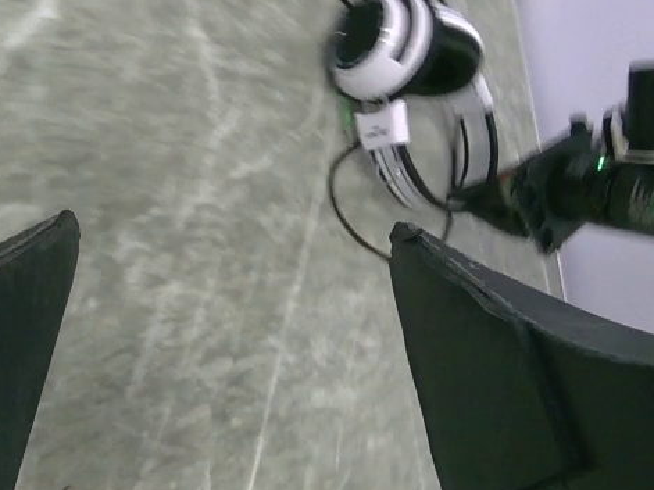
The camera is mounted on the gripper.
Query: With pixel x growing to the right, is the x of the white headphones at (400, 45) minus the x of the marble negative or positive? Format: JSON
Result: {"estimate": "positive"}
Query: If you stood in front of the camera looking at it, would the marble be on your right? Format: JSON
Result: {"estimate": "yes"}
